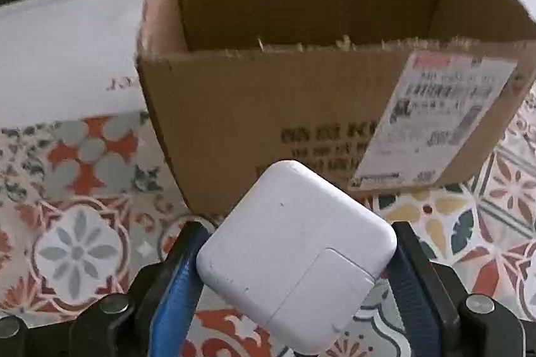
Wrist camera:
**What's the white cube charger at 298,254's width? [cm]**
My estimate is 4.2 cm.

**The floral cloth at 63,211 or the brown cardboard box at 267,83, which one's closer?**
That's the brown cardboard box.

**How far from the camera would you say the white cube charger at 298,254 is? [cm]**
9.8 cm from the camera.

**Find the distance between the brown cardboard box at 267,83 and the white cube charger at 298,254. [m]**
Around 0.104 m.

